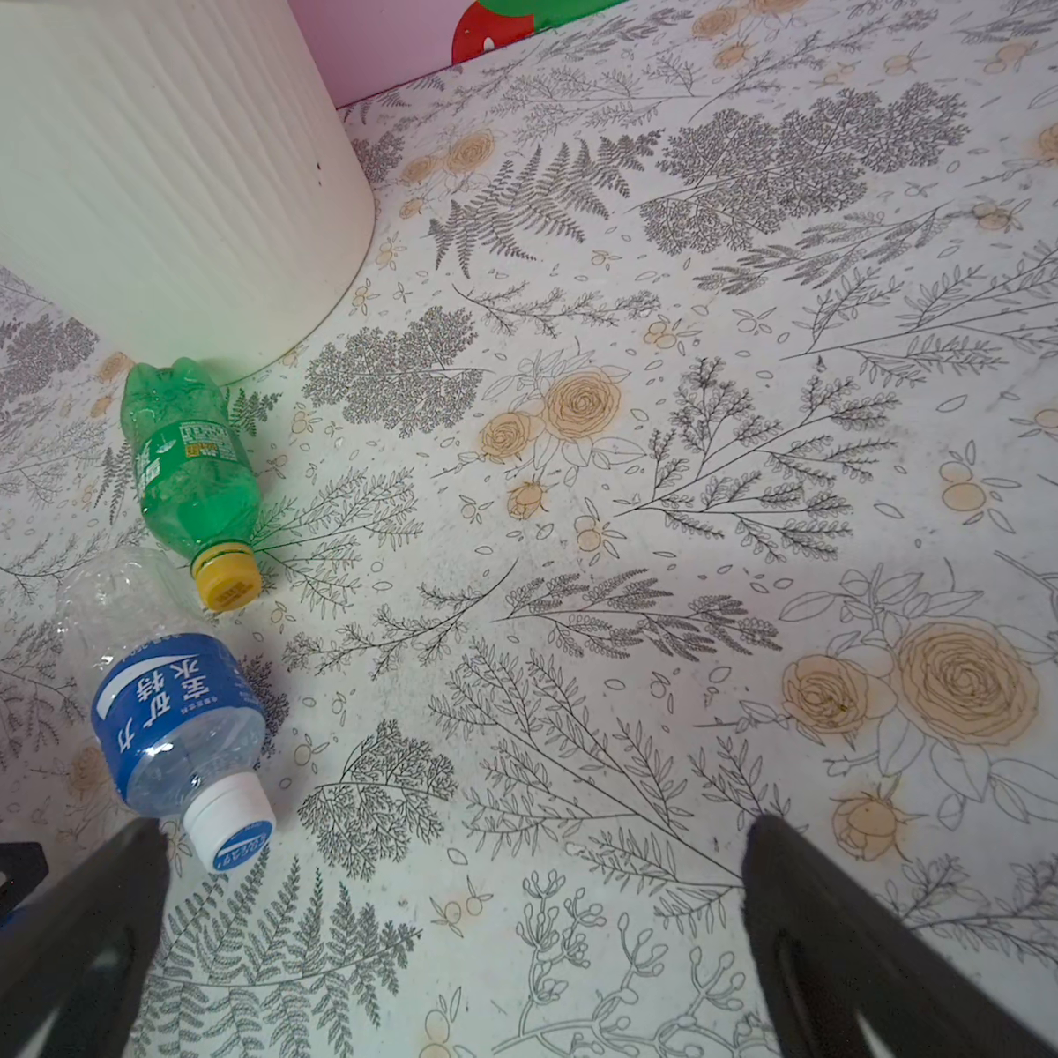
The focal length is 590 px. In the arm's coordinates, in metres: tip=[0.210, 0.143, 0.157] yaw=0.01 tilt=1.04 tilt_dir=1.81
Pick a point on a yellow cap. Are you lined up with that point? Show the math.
Yellow cap: at (227, 570)
Going straight down, the gripper lands at: (603, 870)
Offset right in the image ≈ -0.161 m
Offset up in the image ≈ 0.124 m
Image right, in the arm's axes = (cos(yaw), sin(yaw)) = (cos(0.01), sin(0.01)) = (1.000, 0.010)
Image up, in the arm's axes = (-sin(yaw), cos(yaw)) = (-0.010, 1.000)
Move = offset right × image right + offset up × image up = -0.161 × (1.000, 0.010) + 0.124 × (-0.010, 1.000) = (-0.162, 0.122) m
Target = tip + move = (0.210, 0.143) + (-0.162, 0.122) = (0.048, 0.265) m
Distance to move = √((-0.162)² + 0.122²) = 0.203 m
Lined up (within 0.02 m)? 0.203 ≥ 0.02, so no
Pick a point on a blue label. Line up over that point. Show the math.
Blue label: at (180, 677)
Going straight down, the gripper lands at: (603, 870)
Offset right in the image ≈ -0.160 m
Offset up in the image ≈ 0.070 m
Image right, in the arm's axes = (cos(yaw), sin(yaw)) = (cos(0.01), sin(0.01)) = (1.000, 0.010)
Image up, in the arm's axes = (-sin(yaw), cos(yaw)) = (-0.010, 1.000)
Move = offset right × image right + offset up × image up = -0.160 × (1.000, 0.010) + 0.070 × (-0.010, 1.000) = (-0.161, 0.068) m
Target = tip + move = (0.210, 0.143) + (-0.161, 0.068) = (0.049, 0.211) m
Distance to move = √((-0.161)² + 0.068²) = 0.175 m
Lined up already (within 0.02 m)? 0.175 ≥ 0.02, so no
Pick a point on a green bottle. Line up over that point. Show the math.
Green bottle: at (197, 482)
Going straight down, the gripper lands at: (603, 870)
Offset right in the image ≈ -0.178 m
Offset up in the image ≈ 0.168 m
Image right, in the arm's axes = (cos(yaw), sin(yaw)) = (cos(0.01), sin(0.01)) = (1.000, 0.010)
Image up, in the arm's axes = (-sin(yaw), cos(yaw)) = (-0.010, 1.000)
Move = offset right × image right + offset up × image up = -0.178 × (1.000, 0.010) + 0.168 × (-0.010, 1.000) = (-0.180, 0.166) m
Target = tip + move = (0.210, 0.143) + (-0.180, 0.166) = (0.030, 0.309) m
Distance to move = √((-0.180)² + 0.166²) = 0.245 m
Lined up already (within 0.02 m)? 0.245 ≥ 0.02, so no
